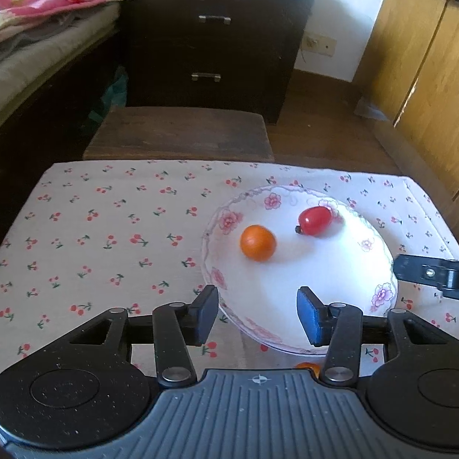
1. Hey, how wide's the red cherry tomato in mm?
38 millimetres, roughly.
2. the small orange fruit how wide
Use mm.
I'd put it at 35 millimetres.
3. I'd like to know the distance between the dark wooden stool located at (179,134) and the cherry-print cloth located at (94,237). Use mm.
Best guess: 213 millimetres.
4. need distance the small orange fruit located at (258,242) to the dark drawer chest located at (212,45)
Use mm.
That's roughly 748 millimetres.
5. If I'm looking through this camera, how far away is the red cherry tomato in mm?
I'd estimate 280 millimetres.
